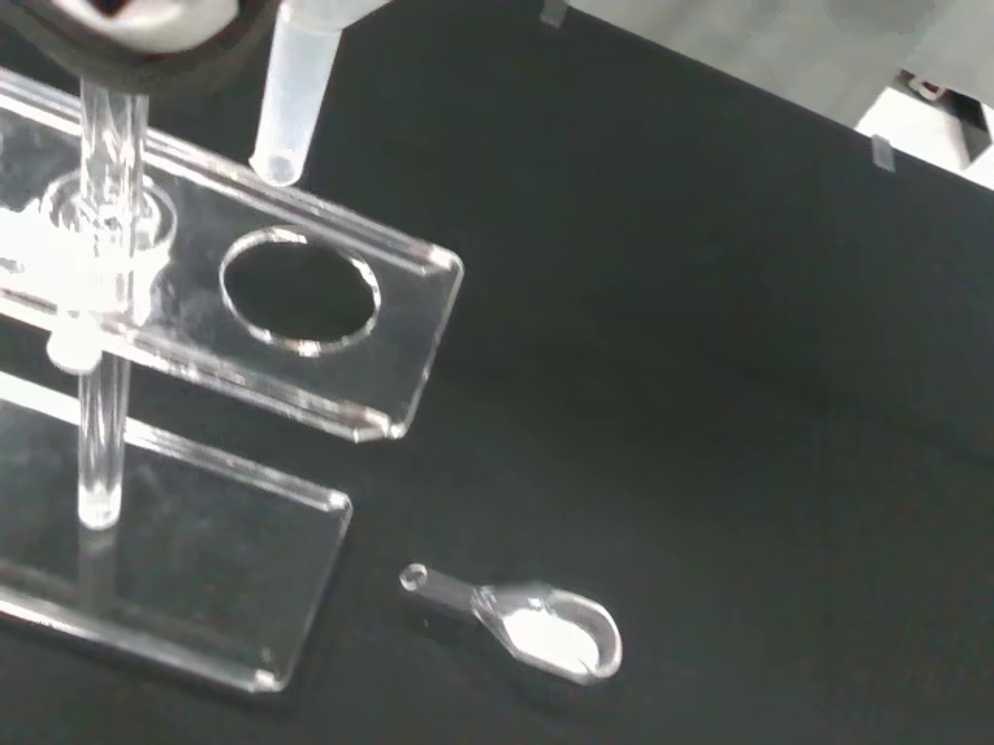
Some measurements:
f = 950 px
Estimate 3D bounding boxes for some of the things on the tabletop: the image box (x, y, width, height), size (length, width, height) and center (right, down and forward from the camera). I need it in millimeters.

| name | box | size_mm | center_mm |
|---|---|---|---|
| clear plastic scoop | [399, 563, 224, 121] | [106, 29, 20] | [8, 113, 434] |

